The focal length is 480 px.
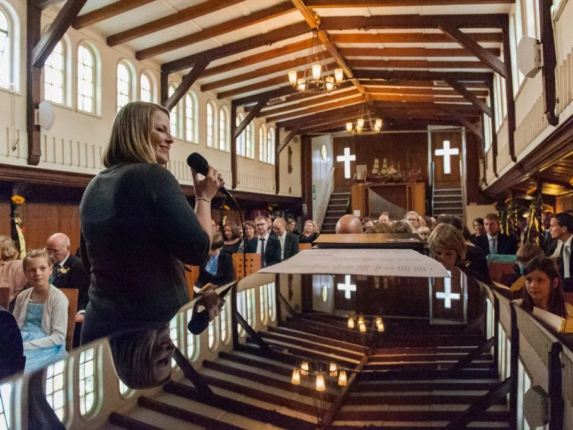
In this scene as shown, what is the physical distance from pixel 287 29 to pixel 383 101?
6609mm

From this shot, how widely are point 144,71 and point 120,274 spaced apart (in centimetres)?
1016

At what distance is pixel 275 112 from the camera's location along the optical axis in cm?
1568

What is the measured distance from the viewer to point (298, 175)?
1957cm

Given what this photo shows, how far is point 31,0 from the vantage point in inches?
298

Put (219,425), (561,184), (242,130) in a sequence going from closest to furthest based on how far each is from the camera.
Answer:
(219,425), (561,184), (242,130)

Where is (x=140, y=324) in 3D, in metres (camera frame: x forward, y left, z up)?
(1.31, 0.39, -0.30)

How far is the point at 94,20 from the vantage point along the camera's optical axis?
8098 mm

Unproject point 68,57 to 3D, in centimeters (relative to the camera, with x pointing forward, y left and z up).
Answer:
(866, 389, 281)

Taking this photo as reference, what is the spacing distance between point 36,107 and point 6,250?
3.94 m

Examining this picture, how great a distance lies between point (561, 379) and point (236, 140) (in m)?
14.0

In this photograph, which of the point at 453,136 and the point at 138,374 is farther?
the point at 453,136

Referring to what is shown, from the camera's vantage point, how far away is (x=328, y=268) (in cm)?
147

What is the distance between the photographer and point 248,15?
9078mm

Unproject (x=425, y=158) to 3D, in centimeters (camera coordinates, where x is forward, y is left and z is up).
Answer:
(1906, -560, 226)

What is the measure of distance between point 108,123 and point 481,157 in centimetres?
1162

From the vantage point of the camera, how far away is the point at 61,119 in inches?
334

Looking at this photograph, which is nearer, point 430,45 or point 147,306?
point 147,306

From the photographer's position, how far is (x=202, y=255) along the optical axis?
1.35m

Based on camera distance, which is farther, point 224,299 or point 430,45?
point 430,45

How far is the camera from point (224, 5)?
316 inches

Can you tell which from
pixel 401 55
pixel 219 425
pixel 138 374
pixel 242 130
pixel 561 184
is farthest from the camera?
pixel 242 130

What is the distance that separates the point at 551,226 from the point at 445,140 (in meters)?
14.1
